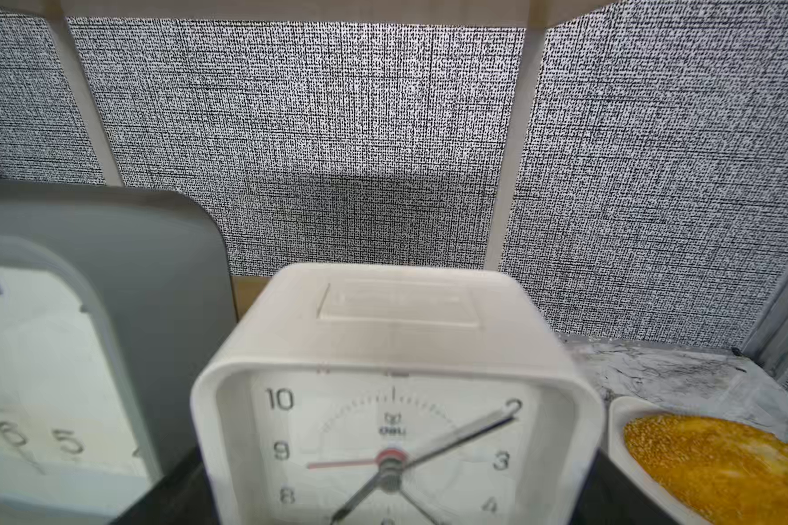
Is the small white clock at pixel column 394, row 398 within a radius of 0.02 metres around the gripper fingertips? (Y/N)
N

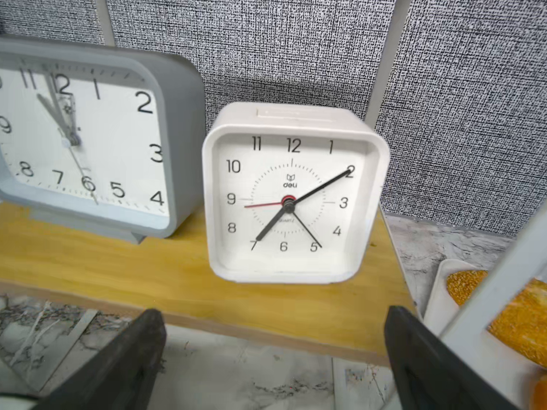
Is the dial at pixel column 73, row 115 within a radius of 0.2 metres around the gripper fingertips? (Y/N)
Y

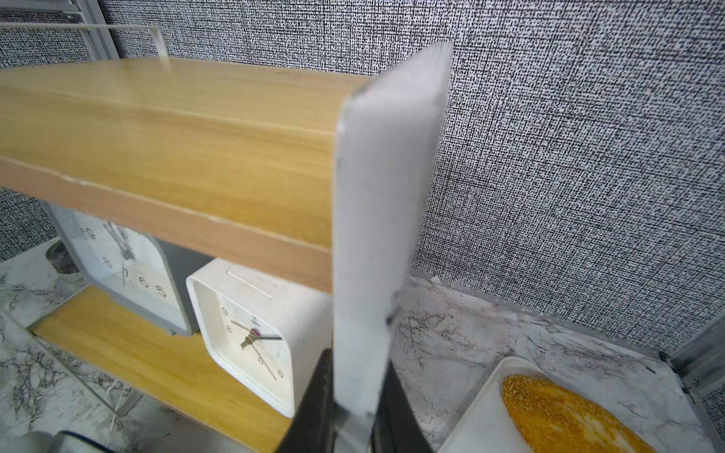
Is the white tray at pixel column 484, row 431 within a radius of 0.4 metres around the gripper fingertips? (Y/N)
Y

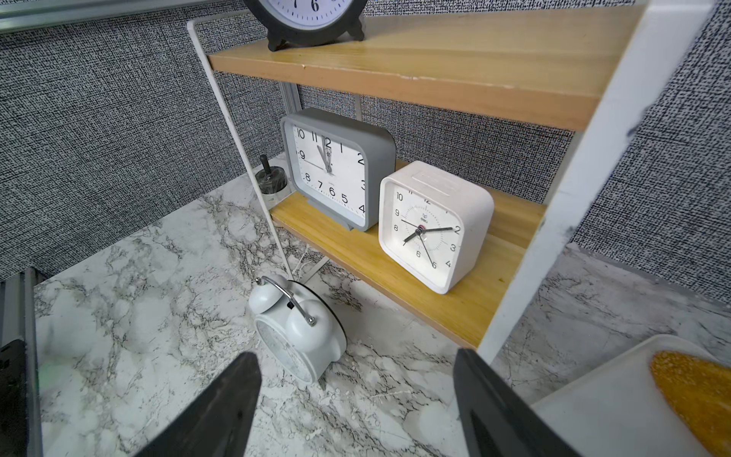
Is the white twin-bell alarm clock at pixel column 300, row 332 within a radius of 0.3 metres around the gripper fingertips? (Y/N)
Y

